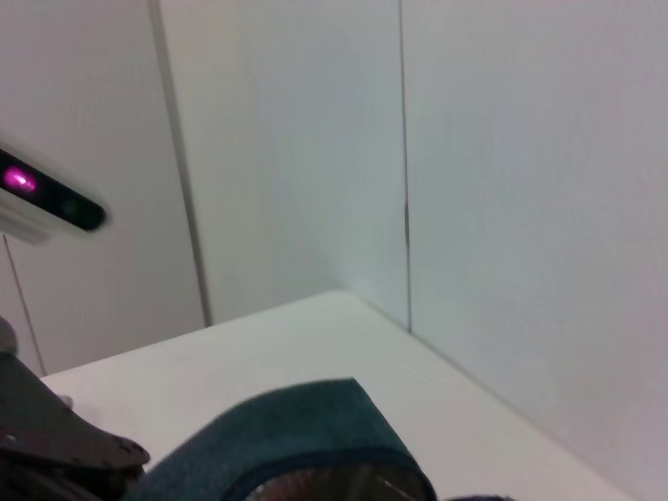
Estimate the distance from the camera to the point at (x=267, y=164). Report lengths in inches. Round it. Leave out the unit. 35
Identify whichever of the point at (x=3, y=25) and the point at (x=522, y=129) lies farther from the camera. point at (x=3, y=25)
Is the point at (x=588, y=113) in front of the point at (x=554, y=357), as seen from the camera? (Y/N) Y
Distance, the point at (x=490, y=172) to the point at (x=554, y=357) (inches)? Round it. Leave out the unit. 6
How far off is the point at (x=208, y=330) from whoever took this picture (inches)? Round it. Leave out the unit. 29
